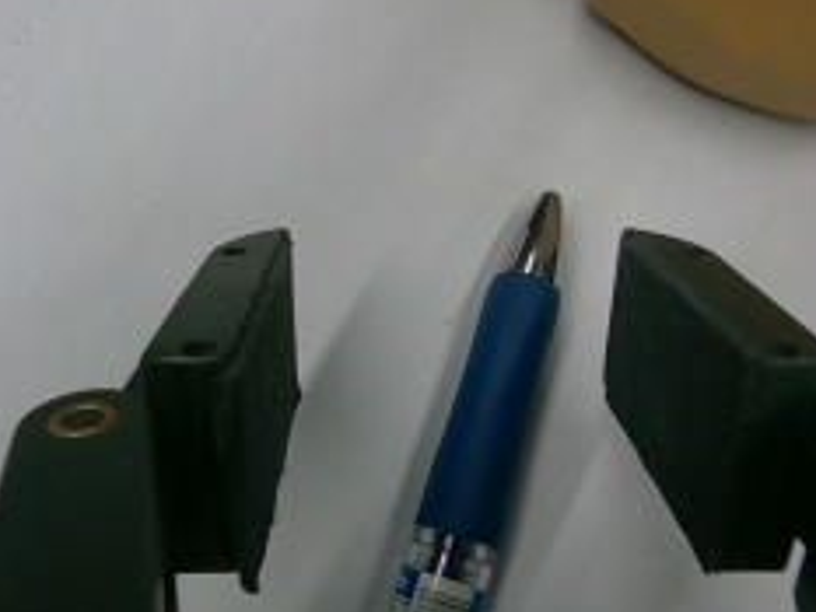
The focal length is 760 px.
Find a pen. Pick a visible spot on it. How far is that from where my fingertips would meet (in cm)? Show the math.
Where the fingertips would meet: at (433, 292), depth ≈ 10.8 cm
Pen: at (439, 610), depth ≈ 9.6 cm
Ahead = object depth - fingertip depth = 9.6 - 10.8 = -1.2 cm
Right of the fingertips ≈ 0.0 cm
Down from the fingertips ≈ 4.1 cm
Straight-line distance = √(ahead² + right² + down²) = √((-1.2)² + 0.0² + 4.1²) = 4.3 cm
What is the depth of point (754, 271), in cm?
12.3
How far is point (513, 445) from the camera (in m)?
0.105
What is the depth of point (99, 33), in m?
0.137
